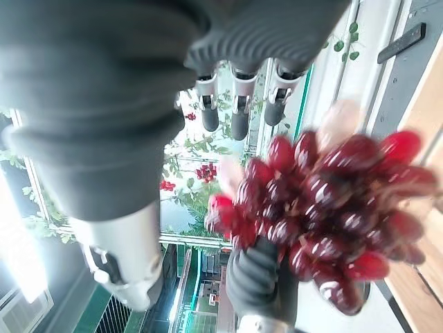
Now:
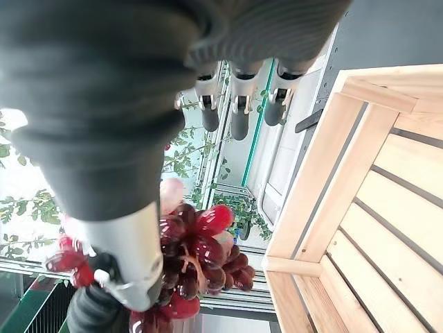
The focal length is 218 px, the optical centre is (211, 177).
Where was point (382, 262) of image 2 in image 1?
out of view
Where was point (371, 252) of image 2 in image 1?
out of view
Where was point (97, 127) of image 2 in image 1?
on the gripper
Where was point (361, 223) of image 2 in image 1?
out of view
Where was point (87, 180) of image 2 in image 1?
on the gripper
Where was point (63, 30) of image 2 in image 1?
on the gripper
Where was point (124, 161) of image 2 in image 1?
on the gripper
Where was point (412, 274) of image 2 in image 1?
out of view
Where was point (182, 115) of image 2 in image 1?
on the gripper
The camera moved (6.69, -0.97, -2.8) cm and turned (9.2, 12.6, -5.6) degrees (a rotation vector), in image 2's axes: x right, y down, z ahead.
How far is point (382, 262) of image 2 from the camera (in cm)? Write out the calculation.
In image 1: out of view, so can't triangulate
Depth ≈ 31.9 cm
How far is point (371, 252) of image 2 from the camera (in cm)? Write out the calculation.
In image 1: out of view, so can't triangulate
Depth ≈ 34.1 cm
